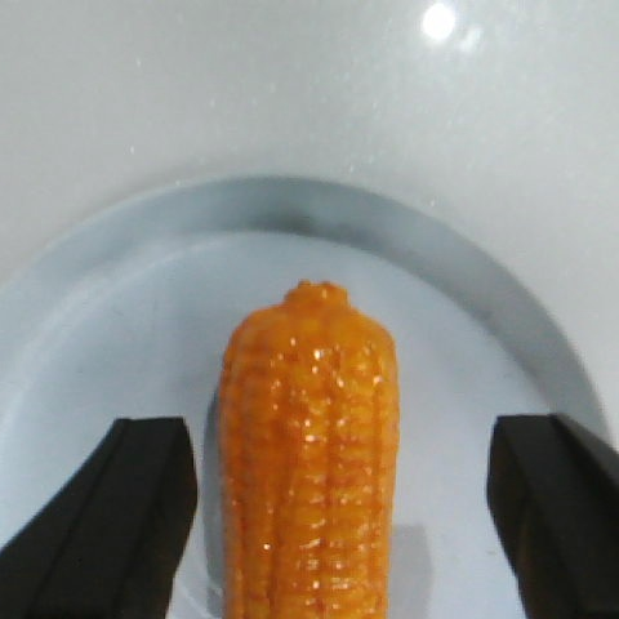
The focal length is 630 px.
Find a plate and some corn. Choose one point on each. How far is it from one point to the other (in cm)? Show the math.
Plate: pixel (114, 328), depth ≈ 17.6 cm
Corn: pixel (308, 393), depth ≈ 13.6 cm
Gap across the image ≈ 5.6 cm
Depth gap = 17.6 - 13.6 = 4.0 cm
Straight-line distance = sqrt(gap across the image^2 + depth gap^2) = sqrt(5.6^2 + 4.0^2) = 6.9 cm
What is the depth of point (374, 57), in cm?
18.6
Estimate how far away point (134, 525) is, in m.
0.083
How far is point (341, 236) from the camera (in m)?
0.181
